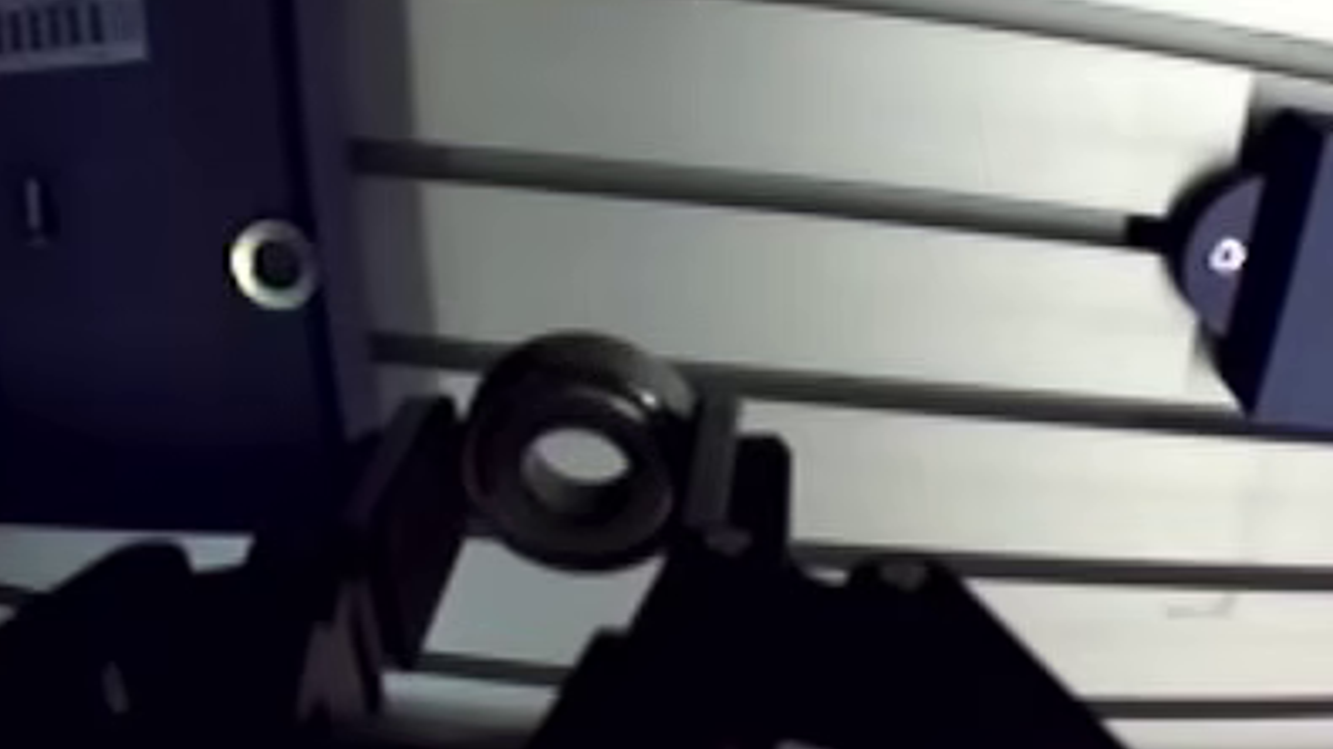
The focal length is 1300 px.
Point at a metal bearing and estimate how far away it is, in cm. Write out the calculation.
Location: (575, 382)
Edges: (554, 565), (595, 336)
Span in the image = √((595 − 554)² + (565 − 336)²) = 233 px
Real span ≈ 3.3 cm
Depth = focal length × real span ÷ span in the image = 1300 × 3.3 ÷ 233 = 18.4 cm
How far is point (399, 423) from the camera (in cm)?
16.0
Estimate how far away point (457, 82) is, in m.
0.290
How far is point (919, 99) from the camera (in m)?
0.297
